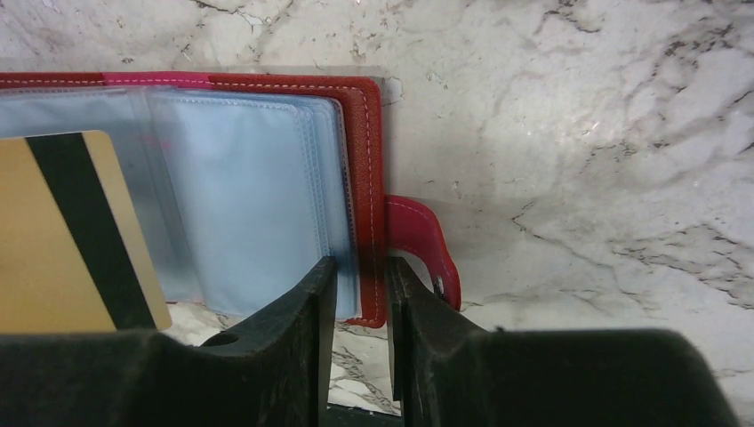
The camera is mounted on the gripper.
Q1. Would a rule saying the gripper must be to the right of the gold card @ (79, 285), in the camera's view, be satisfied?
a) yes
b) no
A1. a) yes

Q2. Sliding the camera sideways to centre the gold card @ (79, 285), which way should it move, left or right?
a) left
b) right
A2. a) left

